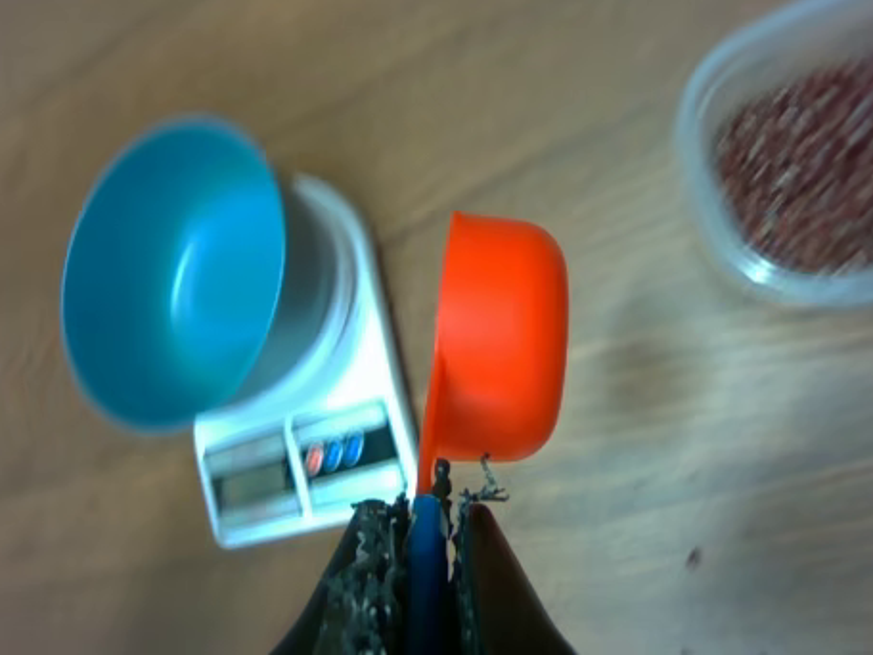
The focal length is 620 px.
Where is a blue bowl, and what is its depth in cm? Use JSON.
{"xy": [175, 251], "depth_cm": 40.3}
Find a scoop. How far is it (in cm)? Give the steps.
Position in the image: (502, 303)
Edges: (486, 455), (516, 221)
Span in pixels = √((516 - 486)² + (455 - 221)²) = 236 px
Actual span ≈ 5.4 cm
Distance from the camera = focal length · actual span / span in pixels = 620 · 5.4 / 236 = 14.2 cm
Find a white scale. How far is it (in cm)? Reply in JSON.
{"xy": [303, 451], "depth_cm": 37.4}
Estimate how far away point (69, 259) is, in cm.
36.4
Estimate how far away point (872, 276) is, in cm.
21.8
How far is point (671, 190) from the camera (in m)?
0.325
